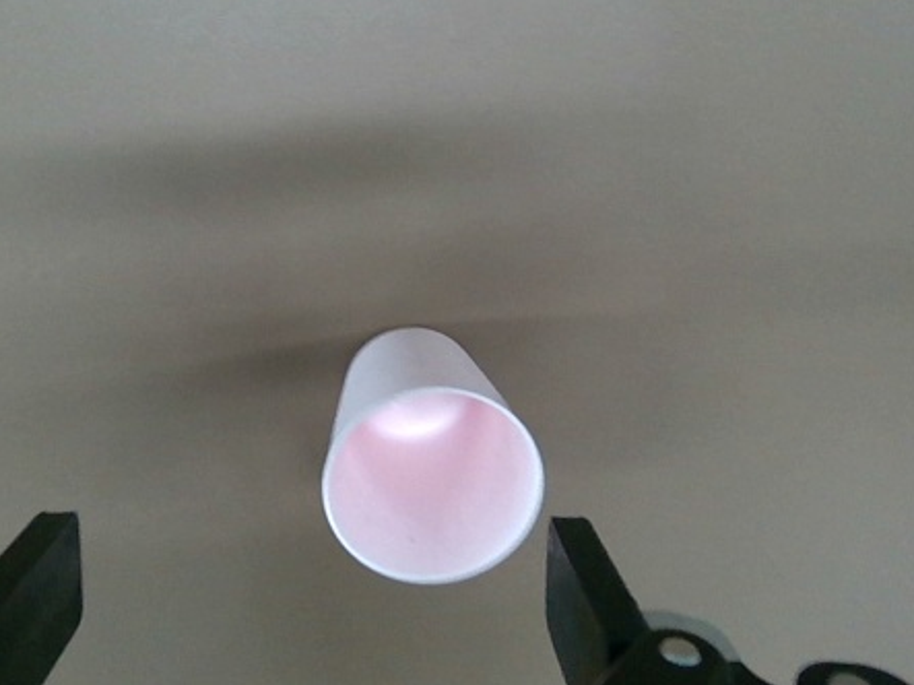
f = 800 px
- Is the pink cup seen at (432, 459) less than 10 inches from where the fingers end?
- yep
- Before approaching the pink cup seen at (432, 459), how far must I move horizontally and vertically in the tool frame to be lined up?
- 1.5 inches right, 1.9 inches down
